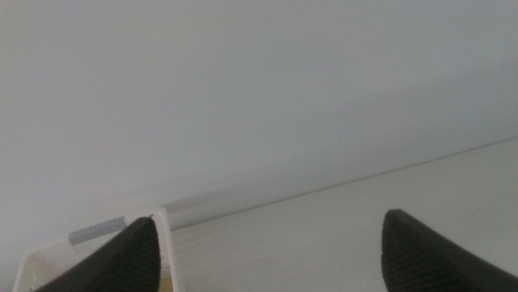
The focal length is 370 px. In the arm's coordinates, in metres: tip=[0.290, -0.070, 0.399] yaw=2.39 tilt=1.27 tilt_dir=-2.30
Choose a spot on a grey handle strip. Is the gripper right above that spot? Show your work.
Grey handle strip: at (83, 234)
Going straight down, the gripper lands: below the picture
Error right in the picture ≈ -0.264 m
Error up in the picture ≈ 0.241 m
Picture right, in the arm's axes = (cos(yaw), sin(yaw)) = (cos(2.39), sin(2.39)) = (-0.731, 0.683)
Picture up, in the arm's axes = (-sin(yaw), cos(yaw)) = (-0.683, -0.731)
Move = error right × picture right + error up × picture up = -0.264 × (-0.731, 0.683) + 0.241 × (-0.683, -0.731) = (0.028, -0.356) m
Target = tip + move = (0.290, -0.070) + (0.028, -0.356) = (0.318, -0.426) m
Length of the move = √(0.028² + (-0.356)²) = 0.357 m
Lined up (within 0.02 m)? 0.357 ≥ 0.02, so no
